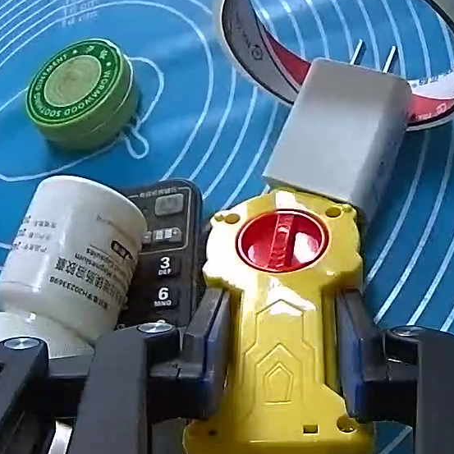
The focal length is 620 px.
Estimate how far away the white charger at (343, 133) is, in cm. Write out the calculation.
True size ≈ 3.6 cm
Edges: (289, 113), (396, 154)
Size in pixels = √((396 − 289)² + (154 − 113)²) = 115 px
Depth = focal length × true size / size in pixels = 620 × 3.6 / 115 = 19.4 cm
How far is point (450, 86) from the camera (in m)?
0.20
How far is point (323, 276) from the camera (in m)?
0.14
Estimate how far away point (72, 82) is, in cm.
24.1
